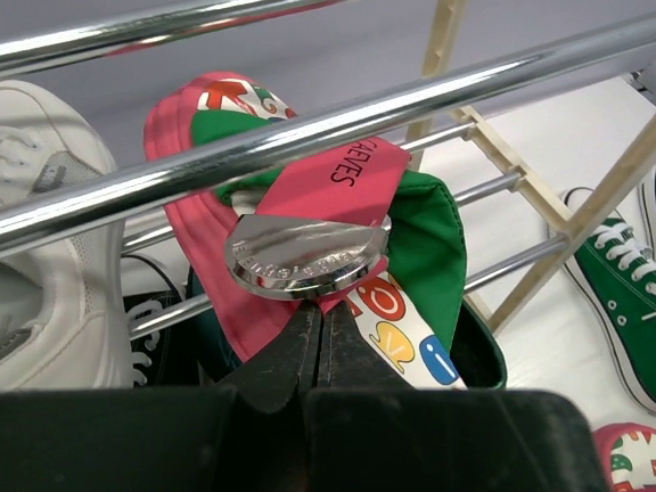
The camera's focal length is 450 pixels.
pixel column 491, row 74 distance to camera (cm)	12.3
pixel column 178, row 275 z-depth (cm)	42.7
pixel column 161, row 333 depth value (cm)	36.4
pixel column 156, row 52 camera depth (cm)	39.2
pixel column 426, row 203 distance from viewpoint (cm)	20.5
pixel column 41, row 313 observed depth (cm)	17.4
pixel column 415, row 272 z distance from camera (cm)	20.6
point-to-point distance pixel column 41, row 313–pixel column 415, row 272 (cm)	15.5
